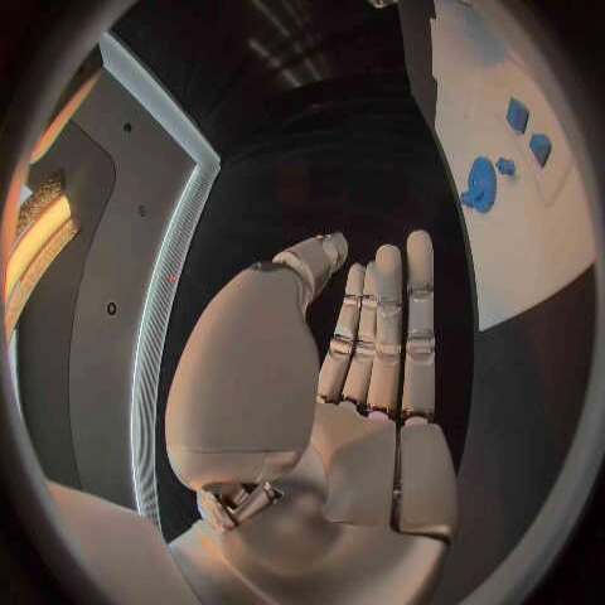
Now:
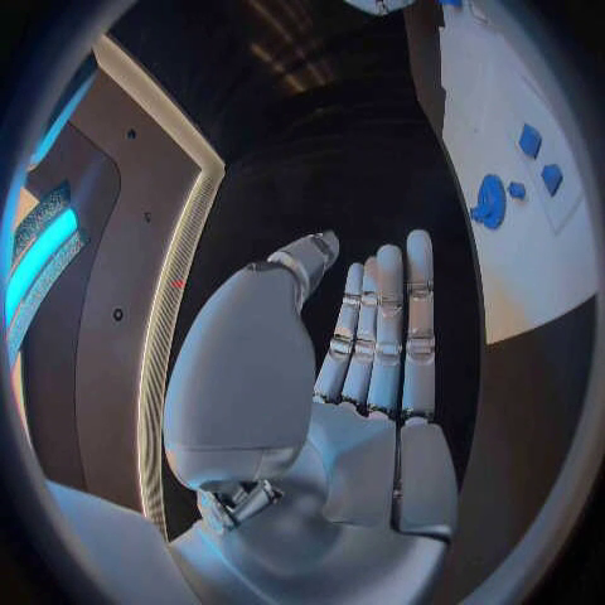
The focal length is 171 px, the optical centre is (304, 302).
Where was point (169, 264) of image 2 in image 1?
[163, 258]
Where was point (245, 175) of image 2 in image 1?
[240, 171]
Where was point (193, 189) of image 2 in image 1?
[188, 184]
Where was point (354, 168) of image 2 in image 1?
[349, 163]
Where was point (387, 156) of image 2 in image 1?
[382, 152]
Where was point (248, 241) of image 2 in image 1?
[242, 235]
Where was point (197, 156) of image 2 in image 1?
[192, 151]
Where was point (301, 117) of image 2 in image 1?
[298, 113]
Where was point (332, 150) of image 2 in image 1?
[327, 146]
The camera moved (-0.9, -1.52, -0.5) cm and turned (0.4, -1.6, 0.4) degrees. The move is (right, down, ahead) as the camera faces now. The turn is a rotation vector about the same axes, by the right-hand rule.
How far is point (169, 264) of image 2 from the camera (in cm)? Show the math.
Same point in image 1: (163, 258)
Lens distortion: too large to triangulate
Depth by eye ≈ 114.4 cm
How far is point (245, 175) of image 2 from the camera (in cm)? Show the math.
Same point in image 1: (240, 171)
Lens distortion: too large to triangulate
Depth by eye ≈ 117.8 cm
